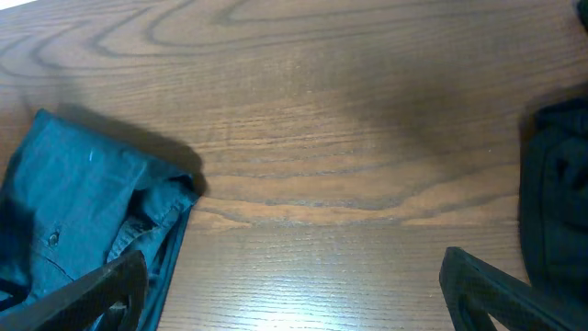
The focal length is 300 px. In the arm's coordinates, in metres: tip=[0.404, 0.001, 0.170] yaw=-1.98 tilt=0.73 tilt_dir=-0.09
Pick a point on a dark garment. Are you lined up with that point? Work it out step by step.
Dark garment: pixel (556, 202)
Spot straight below the gripper: (347, 253)
Error right in the picture: about 0.154 m
Error up in the picture: about 0.039 m
Picture right, in the arm's axes = (cos(yaw), sin(yaw)) = (cos(-1.98), sin(-1.98)) = (-0.398, -0.917)
Picture up, in the arm's axes = (-sin(yaw), cos(yaw)) = (0.917, -0.398)
Move = error right * picture right + error up * picture up = 0.154 * (-0.398, -0.917) + 0.039 * (0.917, -0.398) = (-0.026, -0.157) m
Goal = tip + move = (0.404, 0.001) + (-0.026, -0.157) = (0.378, -0.156) m
Distance to move = sqrt((-0.026)^2 + (-0.157)^2) = 0.159 m
Lined up (within 0.02 m)? 0.159 >= 0.02, so no
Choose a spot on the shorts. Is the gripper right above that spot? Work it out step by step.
Shorts: pixel (84, 202)
Spot straight below the gripper: (347, 253)
Error right in the picture: about -0.263 m
Error up in the picture: about 0.046 m
Picture right, in the arm's axes = (cos(yaw), sin(yaw)) = (cos(-1.98), sin(-1.98)) = (-0.398, -0.917)
Picture up, in the arm's axes = (-sin(yaw), cos(yaw)) = (0.917, -0.398)
Move = error right * picture right + error up * picture up = -0.263 * (-0.398, -0.917) + 0.046 * (0.917, -0.398) = (0.147, 0.223) m
Goal = tip + move = (0.404, 0.001) + (0.147, 0.223) = (0.551, 0.224) m
Distance to move = sqrt(0.147^2 + 0.223^2) = 0.267 m
Lined up (within 0.02 m)? 0.267 >= 0.02, so no
